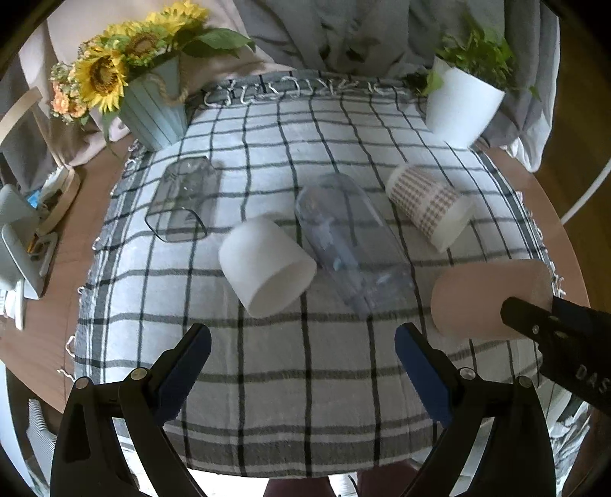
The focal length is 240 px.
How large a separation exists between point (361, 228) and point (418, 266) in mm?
99

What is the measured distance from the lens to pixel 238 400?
17.5 centimetres

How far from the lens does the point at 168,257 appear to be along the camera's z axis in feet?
0.791

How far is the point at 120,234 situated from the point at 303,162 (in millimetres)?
283

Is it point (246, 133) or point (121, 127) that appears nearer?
point (246, 133)

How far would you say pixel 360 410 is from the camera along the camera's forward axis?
170mm

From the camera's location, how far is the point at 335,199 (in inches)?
7.47

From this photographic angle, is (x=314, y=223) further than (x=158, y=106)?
No

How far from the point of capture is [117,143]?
396 mm

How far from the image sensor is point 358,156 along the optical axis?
12.23 inches

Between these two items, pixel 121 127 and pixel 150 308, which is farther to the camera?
pixel 121 127

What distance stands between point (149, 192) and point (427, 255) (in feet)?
1.280

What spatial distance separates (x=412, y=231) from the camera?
251 millimetres

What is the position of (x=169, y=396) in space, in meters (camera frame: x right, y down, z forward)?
(-0.048, 0.049, 0.063)

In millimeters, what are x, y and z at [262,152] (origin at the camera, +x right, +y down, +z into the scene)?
(-58, -157, 317)

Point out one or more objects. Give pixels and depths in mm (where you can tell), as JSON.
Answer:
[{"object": "white cup", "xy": [267, 268], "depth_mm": 162}, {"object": "white plant pot", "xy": [462, 107], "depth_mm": 261}, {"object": "checked paper cup", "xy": [428, 210], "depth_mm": 208}, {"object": "checked tablecloth", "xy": [306, 382], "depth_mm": 184}, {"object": "clear glass", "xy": [180, 207]}, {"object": "sunflower vase", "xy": [153, 111], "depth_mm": 266}]

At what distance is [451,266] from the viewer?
0.756 feet

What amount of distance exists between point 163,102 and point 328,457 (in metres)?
0.505
